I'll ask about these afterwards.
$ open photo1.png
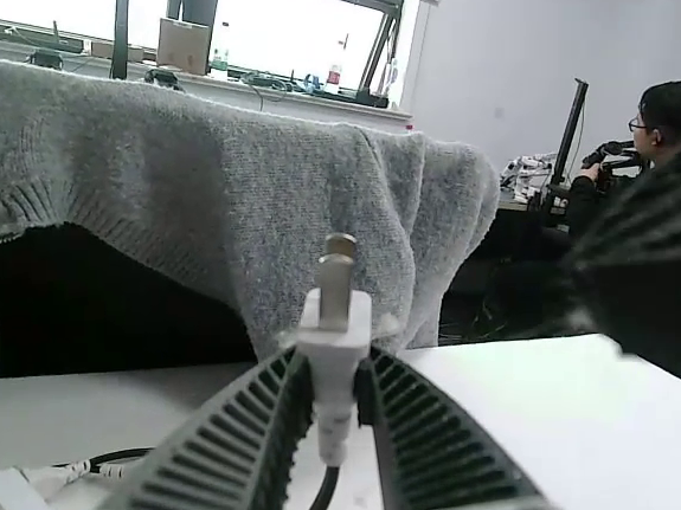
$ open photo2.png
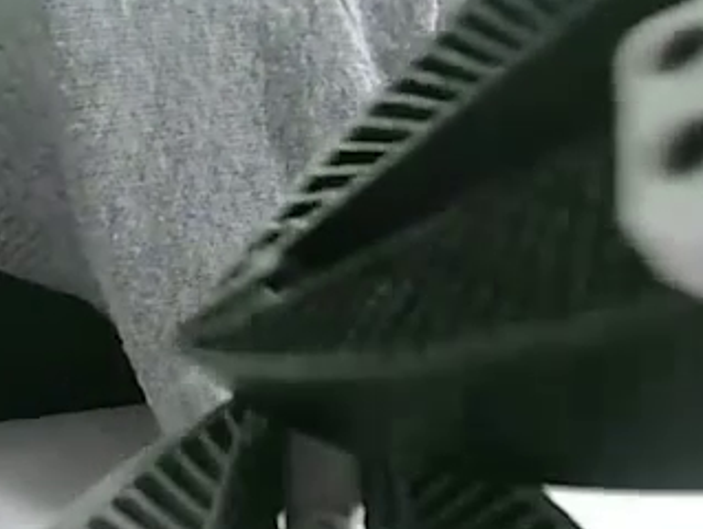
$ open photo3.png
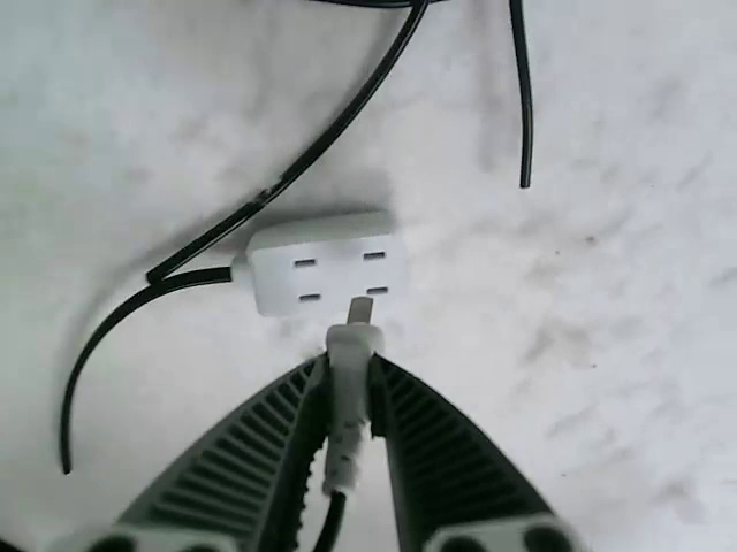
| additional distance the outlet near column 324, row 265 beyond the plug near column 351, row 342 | 4.9 cm. |
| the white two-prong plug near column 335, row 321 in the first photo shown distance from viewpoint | 12.1 cm. |
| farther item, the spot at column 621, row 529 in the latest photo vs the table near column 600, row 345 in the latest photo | The spot at column 621, row 529 in the latest photo. |
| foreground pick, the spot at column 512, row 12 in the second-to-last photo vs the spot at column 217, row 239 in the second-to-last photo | The spot at column 512, row 12 in the second-to-last photo. |
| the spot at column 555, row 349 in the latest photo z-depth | 21.2 cm. |
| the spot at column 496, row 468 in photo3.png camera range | 9.1 cm. |
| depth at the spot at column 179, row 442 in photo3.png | 21.8 cm. |
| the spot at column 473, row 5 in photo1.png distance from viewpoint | 303.2 cm. |
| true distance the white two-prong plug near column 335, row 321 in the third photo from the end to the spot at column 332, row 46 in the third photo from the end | 314.5 cm. |
